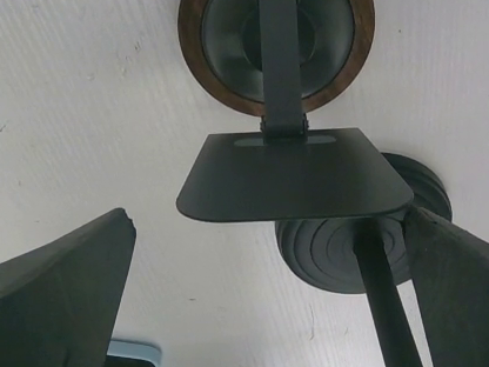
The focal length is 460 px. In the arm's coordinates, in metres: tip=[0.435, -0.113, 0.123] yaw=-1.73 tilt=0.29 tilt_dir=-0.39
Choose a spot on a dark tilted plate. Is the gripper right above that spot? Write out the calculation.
Dark tilted plate: at (294, 178)
Where the gripper would land: (256, 86)
Error right in the picture ~ 0.009 m
Error up in the picture ~ 0.012 m (as if seen from straight overhead; perspective puts the point's pixel below the landing spot)
Picture right, in the arm's axes = (cos(yaw), sin(yaw)) = (cos(-1.73), sin(-1.73)) = (-0.159, -0.987)
Picture up, in the arm's axes = (-sin(yaw), cos(yaw)) = (0.987, -0.159)
Move = error right * picture right + error up * picture up = 0.009 * (-0.159, -0.987) + 0.012 * (0.987, -0.159) = (0.010, -0.011) m
New position = tip + move = (0.435, -0.113) + (0.010, -0.011) = (0.445, -0.124) m
Length of the move = sqrt(0.010**2 + (-0.011)**2) = 0.015 m
Lined up (within 0.02 m)? 0.015 < 0.02, so yes
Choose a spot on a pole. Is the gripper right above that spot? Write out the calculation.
Pole: at (359, 247)
Where the gripper would land: (256, 86)
Error right in the picture ~ 0.061 m
Error up in the picture ~ -0.109 m
Picture right, in the arm's axes = (cos(yaw), sin(yaw)) = (cos(-1.73), sin(-1.73)) = (-0.159, -0.987)
Picture up, in the arm's axes = (-sin(yaw), cos(yaw)) = (0.987, -0.159)
Move = error right * picture right + error up * picture up = 0.061 * (-0.159, -0.987) + (-0.109) * (0.987, -0.159) = (-0.117, -0.043) m
New position = tip + move = (0.435, -0.113) + (-0.117, -0.043) = (0.318, -0.156) m
Length of the move = sqrt((-0.117)**2 + (-0.043)**2) = 0.125 m
Lined up (within 0.02 m)? 0.125 >= 0.02, so no
